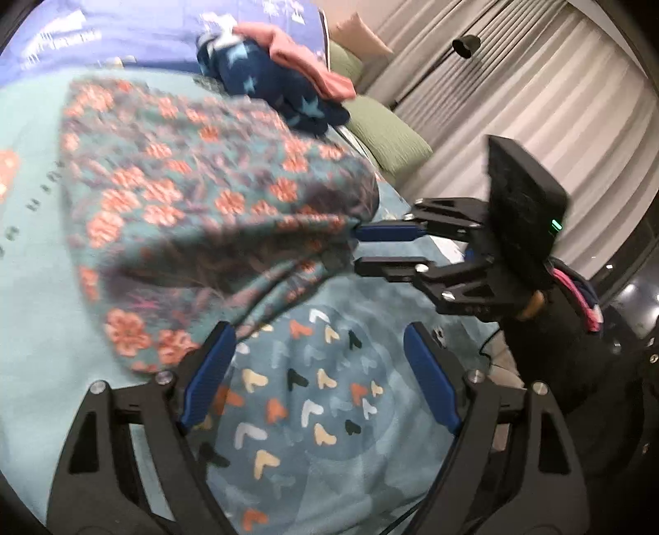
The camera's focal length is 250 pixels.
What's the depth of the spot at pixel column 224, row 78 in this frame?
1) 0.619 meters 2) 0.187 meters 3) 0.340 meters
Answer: 3)
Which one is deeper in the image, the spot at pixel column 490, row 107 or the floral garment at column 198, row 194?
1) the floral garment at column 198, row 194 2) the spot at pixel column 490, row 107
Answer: 2)
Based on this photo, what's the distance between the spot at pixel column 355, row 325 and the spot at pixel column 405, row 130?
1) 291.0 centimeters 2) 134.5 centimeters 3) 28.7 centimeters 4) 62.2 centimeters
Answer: 2)
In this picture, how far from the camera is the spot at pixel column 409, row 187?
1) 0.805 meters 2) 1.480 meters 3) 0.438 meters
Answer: 2)
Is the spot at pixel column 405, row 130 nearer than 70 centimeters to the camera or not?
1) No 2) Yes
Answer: 1)
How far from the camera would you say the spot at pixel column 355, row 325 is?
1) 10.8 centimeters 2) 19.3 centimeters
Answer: 2)
